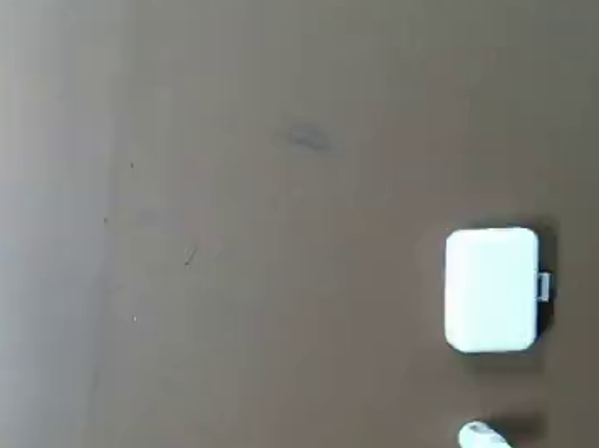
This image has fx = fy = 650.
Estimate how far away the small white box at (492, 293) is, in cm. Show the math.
True size ~ 10.7 cm
Endpoints: (492, 229), (492, 351)
Apparent size = 351 - 229 = 122 px
Depth = focal length * true size / apparent size = 650 * 10.7 / 122 = 57.0 cm
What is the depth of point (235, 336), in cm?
61.0
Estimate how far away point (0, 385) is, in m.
0.62
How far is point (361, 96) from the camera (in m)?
0.57
